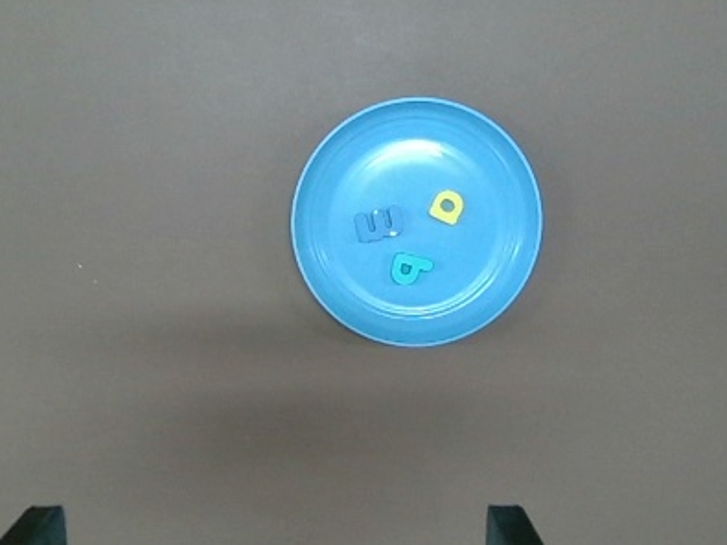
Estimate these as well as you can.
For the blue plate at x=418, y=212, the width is 7.8 inches.
